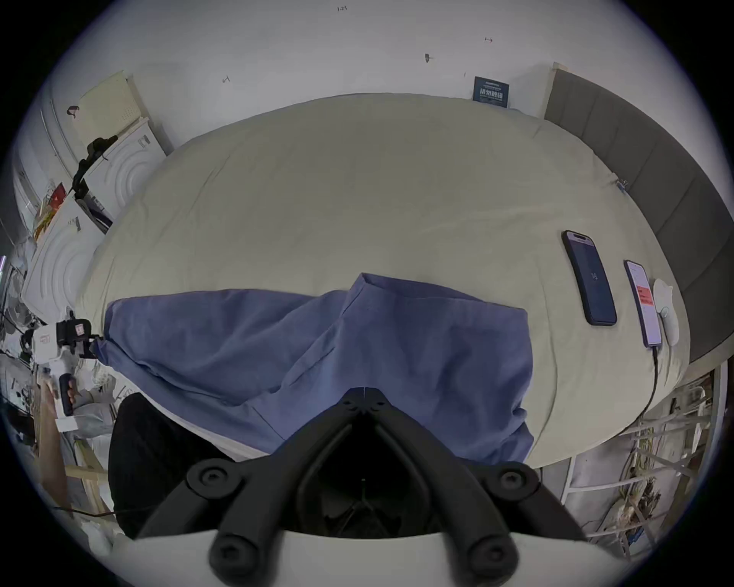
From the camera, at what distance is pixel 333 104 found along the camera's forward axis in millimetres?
606

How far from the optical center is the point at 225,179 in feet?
1.211

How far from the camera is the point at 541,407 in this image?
0.149m

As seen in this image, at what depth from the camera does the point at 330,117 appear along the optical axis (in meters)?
0.489

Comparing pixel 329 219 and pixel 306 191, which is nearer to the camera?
pixel 329 219

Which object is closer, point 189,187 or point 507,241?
point 507,241

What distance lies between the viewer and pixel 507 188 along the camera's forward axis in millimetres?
280

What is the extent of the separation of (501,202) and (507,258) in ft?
0.355

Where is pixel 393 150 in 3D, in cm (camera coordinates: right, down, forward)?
(5.0, -26.5, 34.4)

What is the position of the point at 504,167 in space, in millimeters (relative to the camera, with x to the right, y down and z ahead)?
(257, -235, 308)

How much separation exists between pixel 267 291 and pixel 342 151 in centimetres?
30.3

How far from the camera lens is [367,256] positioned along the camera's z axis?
23.9 centimetres

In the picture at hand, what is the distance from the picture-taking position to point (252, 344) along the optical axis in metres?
0.192

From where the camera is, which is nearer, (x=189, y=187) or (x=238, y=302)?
(x=238, y=302)

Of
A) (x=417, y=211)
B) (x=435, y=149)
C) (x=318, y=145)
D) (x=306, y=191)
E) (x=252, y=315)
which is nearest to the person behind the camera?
(x=252, y=315)

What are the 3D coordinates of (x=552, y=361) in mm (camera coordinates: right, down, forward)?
(195, 71, 166)

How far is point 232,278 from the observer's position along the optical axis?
24.4 cm

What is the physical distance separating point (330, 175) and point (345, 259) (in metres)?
0.179

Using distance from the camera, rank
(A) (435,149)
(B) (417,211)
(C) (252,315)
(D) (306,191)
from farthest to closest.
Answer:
(A) (435,149) → (D) (306,191) → (B) (417,211) → (C) (252,315)

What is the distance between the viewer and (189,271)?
25.9 centimetres

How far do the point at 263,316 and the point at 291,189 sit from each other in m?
0.219

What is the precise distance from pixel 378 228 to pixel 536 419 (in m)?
0.275
